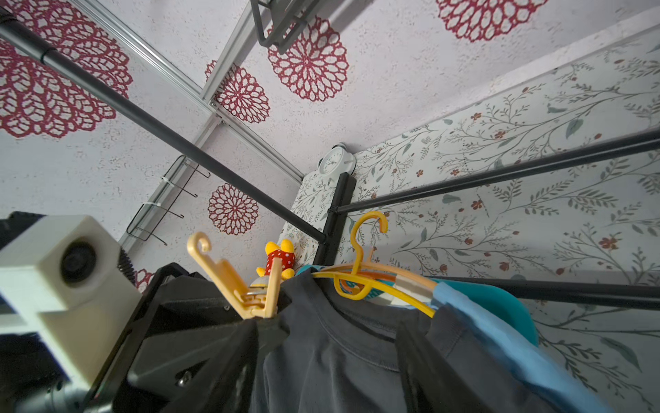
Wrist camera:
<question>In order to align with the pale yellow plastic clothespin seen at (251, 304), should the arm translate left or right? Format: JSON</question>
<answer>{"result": "left"}</answer>
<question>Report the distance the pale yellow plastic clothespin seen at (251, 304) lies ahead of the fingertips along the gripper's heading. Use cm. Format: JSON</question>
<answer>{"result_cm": 3.4}</answer>
